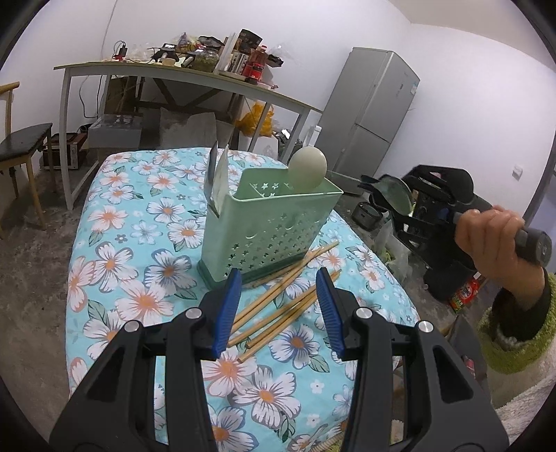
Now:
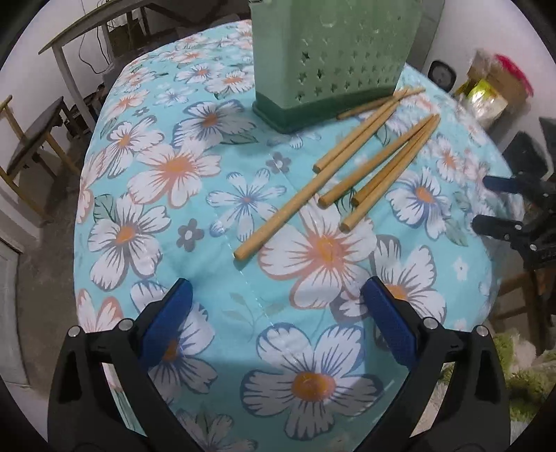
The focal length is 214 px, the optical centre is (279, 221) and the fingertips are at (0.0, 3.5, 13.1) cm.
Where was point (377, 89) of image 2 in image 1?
[289, 257]
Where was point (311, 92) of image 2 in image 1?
[235, 270]
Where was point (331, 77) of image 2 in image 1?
[250, 261]
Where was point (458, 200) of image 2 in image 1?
[326, 342]
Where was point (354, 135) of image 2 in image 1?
[258, 302]
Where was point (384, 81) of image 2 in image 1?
[296, 251]
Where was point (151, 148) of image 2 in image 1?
[129, 281]
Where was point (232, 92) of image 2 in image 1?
[185, 246]
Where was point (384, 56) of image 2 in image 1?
[296, 238]
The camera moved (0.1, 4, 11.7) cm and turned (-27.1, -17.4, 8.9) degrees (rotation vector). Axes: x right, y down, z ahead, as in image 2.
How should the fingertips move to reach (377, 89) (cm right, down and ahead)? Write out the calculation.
Match in image 1: (289, 257)
Lens distortion: too large to triangulate
Estimated depth ≈ 18.4 cm
Right of the camera ≈ 10.9 cm
Down from the camera ≈ -14.6 cm
From the fingertips = (right, down, depth) − fingertips = (10.9, -14.6, 18.4) − (0.0, 3.5, 13.1) = (10.9, -18.1, 5.3) cm
Would closing now pinch that exact spot? no
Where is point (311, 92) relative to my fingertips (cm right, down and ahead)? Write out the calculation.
Match in image 1: (235, 270)
Lens distortion: too large to triangulate
Estimated depth ≈ 14.4 cm
Right of the camera ≈ 2.5 cm
Down from the camera ≈ -10.1 cm
From the fingertips = (right, down, depth) − fingertips = (2.5, -10.1, 14.4) − (0.0, 3.5, 13.1) = (2.5, -13.6, 1.3) cm
Would closing now pinch that exact spot? no
